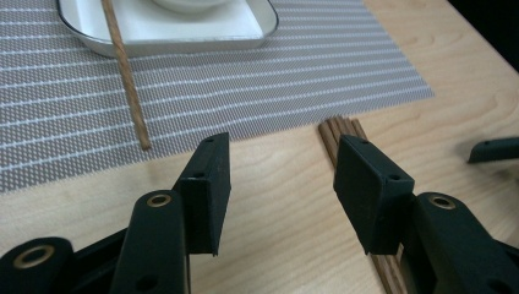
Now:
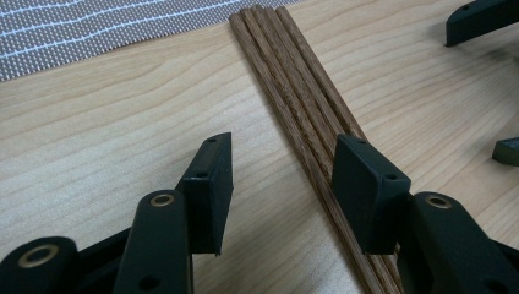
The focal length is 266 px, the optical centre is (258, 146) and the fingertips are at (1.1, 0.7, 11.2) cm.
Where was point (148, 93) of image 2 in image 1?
[264, 179]
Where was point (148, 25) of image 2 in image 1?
[262, 120]
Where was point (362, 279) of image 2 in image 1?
out of view
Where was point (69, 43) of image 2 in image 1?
[208, 129]
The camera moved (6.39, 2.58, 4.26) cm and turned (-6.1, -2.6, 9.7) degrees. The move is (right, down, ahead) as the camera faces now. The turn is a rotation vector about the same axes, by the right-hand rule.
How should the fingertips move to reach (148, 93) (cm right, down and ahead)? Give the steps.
In image 1: (264, 179)
Lens distortion: small
With the camera's turn undone = (264, 179) rotated by (6.1, 2.6, -9.7) degrees = (279, 148)
Disparity in x = 279 - 148 = 131 px
Pixels from centre = 279 - 258 = 21 px
Depth = (focal length × move right - pixels from centre × move ahead) / disparity = (266 × 6.39 - 21 × 4.26) / 131 = (1699.74 - 89.46) / 131 = 1610.28 / 131 = 12.3 cm
Right of the camera = (x - centre x) × depth / focal length = (148 - 258) × 12.3 / 266 = -5.1 cm
Down from the camera = (y - centre y) × depth / focal length = (93 - 146) × 12.3 / 266 = -2.5 cm
From the fingertips = (right, down, depth) - fingertips = (-5.1, -2.5, 12.3) - (1.1, 0.7, 11.2) = (-6.2, -3.2, 1.1) cm
Between the fingers? no
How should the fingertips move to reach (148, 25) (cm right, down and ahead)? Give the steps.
In image 1: (262, 120)
Lens distortion: small
With the camera's turn undone = (262, 120) rotated by (6.1, 2.6, -9.7) degrees = (267, 90)
Disparity in x = 267 - 148 = 119 px
Pixels from centre = 267 - 258 = 9 px
Depth = (focal length × move right - pixels from centre × move ahead) / disparity = (266 × 6.39 - 9 × 4.26) / 119 = (1699.74 - 38.34) / 119 = 1661.4 / 119 = 14.0 cm
Right of the camera = (x - centre x) × depth / focal length = (148 - 258) × 14.0 / 266 = -5.8 cm
Down from the camera = (y - centre y) × depth / focal length = (25 - 146) × 14.0 / 266 = -6.4 cm
From the fingertips = (right, down, depth) - fingertips = (-5.8, -6.4, 14.0) - (1.1, 0.7, 11.2) = (-6.9, -7.1, 2.8) cm
Between the fingers? no
